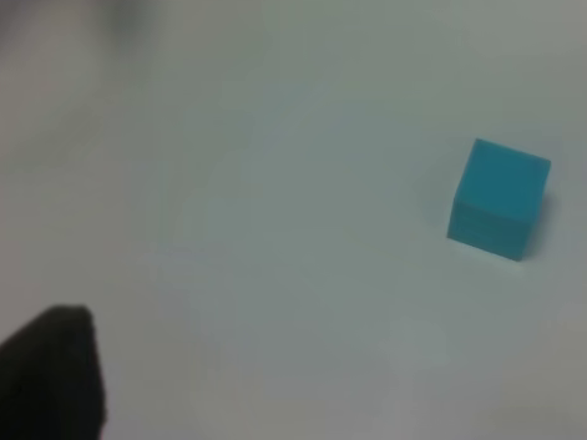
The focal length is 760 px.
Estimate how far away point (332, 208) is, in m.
0.445
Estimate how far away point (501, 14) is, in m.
0.555
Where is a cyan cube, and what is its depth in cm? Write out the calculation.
Location: (501, 187)
Endpoints: (482, 248), (515, 150)
Size in pixels = √((515 - 482)² + (248 - 150)²) = 103 px
True size ≈ 5.7 cm
Distance = focal length × true size / size in pixels = 760 × 5.7 / 103 = 42.1 cm
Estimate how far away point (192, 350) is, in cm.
38.9
